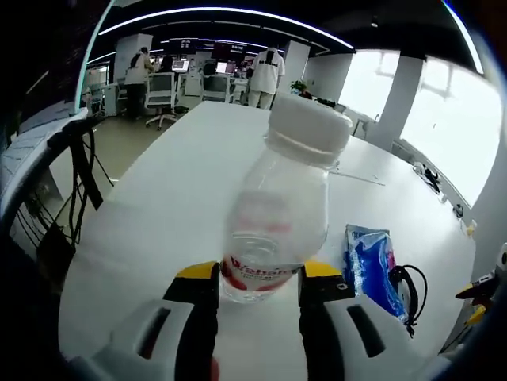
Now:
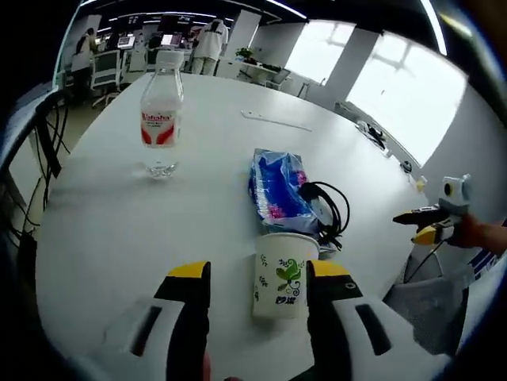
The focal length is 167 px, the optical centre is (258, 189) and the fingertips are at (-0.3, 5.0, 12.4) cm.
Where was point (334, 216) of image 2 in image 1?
[412, 299]
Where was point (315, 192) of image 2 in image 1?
[400, 275]
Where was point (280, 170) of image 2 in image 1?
[378, 258]
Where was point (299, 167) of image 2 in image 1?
[390, 247]
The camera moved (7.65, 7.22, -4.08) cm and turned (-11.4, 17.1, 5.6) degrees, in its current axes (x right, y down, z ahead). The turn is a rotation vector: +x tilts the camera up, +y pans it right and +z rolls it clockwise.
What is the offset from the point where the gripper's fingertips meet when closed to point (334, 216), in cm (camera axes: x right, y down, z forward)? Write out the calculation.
Same point in image 1: (412, 299)
Lens distortion: too large to triangulate
Depth by eye ≈ 26.7 cm
Right of the camera ≈ 13.2 cm
Down from the camera ≈ 4.7 cm
Offset = (right, down, depth) - fingertips = (13.2, 4.7, 26.7) - (-0.3, 5.0, 12.4) = (13.5, -0.3, 14.3) cm
Would closing now pinch that exact spot? no
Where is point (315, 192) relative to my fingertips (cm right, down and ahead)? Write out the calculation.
Same point in image 1: (400, 275)
Lens distortion: too large to triangulate
Depth by eye ≈ 29.4 cm
Right of the camera ≈ 10.5 cm
Down from the camera ≈ 0.6 cm
Offset = (right, down, depth) - fingertips = (10.5, 0.6, 29.4) - (-0.3, 5.0, 12.4) = (10.8, -4.4, 17.0) cm
Would closing now pinch that exact spot? no
